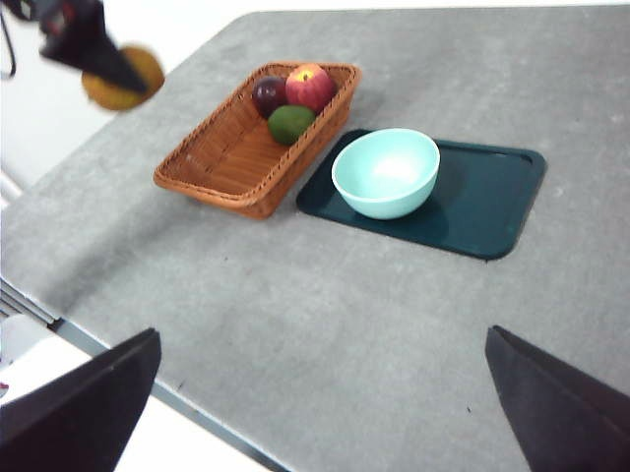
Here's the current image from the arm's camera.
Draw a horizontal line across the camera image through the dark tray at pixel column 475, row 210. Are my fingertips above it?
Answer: No.
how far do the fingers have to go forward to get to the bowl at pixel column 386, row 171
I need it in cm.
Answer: That'd be 42.9 cm.
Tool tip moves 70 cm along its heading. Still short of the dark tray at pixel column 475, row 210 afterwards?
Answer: No
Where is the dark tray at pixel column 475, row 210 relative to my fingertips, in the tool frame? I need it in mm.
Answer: Move 167 mm to the right, 79 mm down and 358 mm forward.
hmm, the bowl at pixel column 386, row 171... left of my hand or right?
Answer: Going by the photo, right.
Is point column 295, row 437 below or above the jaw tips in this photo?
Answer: Point column 295, row 437 appears below the jaw tips in the photo.
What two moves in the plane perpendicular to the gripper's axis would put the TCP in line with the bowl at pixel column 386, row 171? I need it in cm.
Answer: The alignment correction needed for the bowl at pixel column 386, row 171 in the gripper frame is 7.8 cm to the right and 5.2 cm down.
